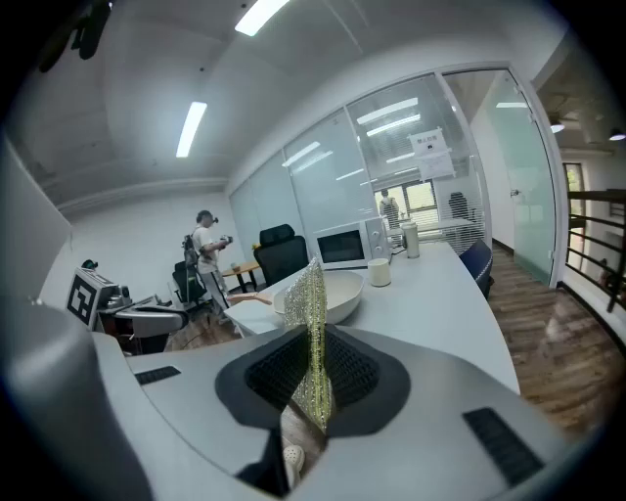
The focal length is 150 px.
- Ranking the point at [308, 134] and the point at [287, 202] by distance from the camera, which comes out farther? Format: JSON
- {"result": "point at [287, 202]"}
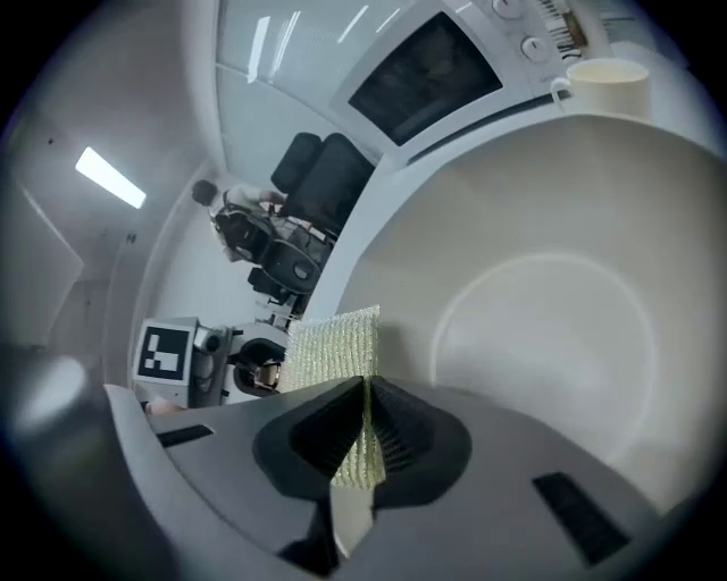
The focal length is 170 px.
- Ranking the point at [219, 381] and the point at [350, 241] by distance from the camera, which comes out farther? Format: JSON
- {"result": "point at [350, 241]"}
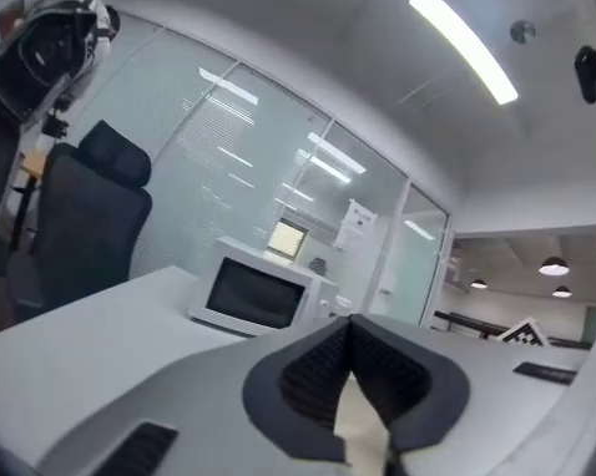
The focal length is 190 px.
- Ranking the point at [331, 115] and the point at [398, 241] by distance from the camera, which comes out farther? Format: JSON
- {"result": "point at [398, 241]"}
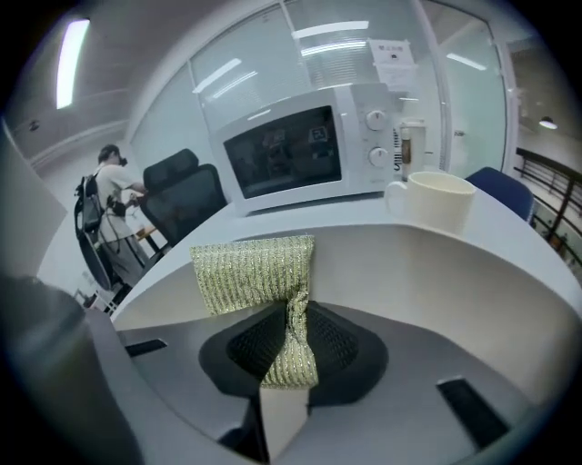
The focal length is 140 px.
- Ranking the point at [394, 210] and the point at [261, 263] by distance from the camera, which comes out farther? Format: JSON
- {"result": "point at [394, 210]"}
